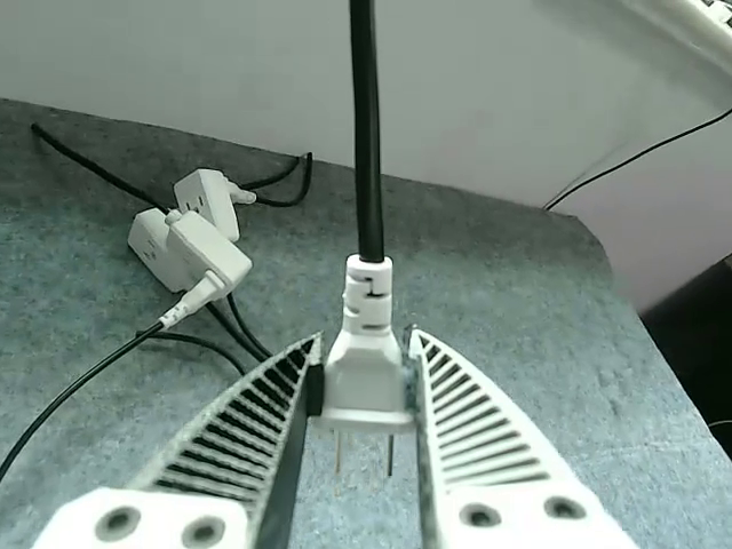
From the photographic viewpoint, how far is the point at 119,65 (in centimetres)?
36.4

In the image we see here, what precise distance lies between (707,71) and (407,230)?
0.356 m

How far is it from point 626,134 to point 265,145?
0.404m

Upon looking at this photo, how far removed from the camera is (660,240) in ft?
2.687

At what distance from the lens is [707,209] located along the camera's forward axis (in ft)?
2.549

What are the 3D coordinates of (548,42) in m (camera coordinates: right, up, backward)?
(0.159, 0.201, -0.451)

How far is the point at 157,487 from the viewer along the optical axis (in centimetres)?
8.0

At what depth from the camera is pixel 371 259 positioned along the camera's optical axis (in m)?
0.119

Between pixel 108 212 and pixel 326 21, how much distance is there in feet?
0.676

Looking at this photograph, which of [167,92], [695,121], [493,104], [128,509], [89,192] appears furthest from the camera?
[695,121]

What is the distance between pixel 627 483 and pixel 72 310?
17.10 inches

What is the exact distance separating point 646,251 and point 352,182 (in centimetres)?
57.6

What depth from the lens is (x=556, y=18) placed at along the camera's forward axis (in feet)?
1.420

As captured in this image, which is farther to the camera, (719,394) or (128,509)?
(719,394)

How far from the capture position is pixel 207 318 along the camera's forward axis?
1.096 feet

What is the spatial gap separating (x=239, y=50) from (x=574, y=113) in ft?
1.131

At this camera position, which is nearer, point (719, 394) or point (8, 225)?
point (8, 225)

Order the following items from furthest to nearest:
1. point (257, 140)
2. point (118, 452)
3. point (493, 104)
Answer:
point (493, 104), point (257, 140), point (118, 452)

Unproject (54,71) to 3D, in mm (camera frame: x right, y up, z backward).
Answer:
(-213, 138, -353)

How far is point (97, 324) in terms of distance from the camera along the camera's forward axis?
0.298 meters

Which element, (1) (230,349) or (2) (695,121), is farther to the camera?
(2) (695,121)

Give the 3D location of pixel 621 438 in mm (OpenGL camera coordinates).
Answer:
(227, -147, -462)

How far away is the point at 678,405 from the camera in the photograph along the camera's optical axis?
0.539 meters
